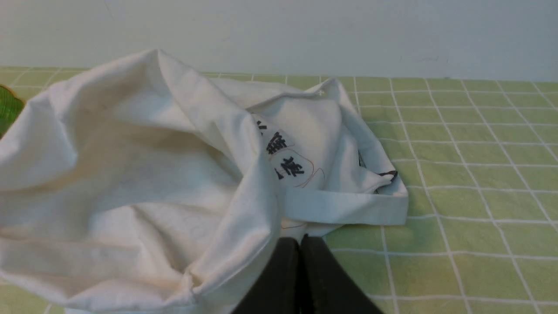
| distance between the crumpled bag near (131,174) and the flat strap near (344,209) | 18 cm |
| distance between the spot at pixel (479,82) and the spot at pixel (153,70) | 50 cm |
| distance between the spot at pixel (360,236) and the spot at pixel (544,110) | 36 cm |
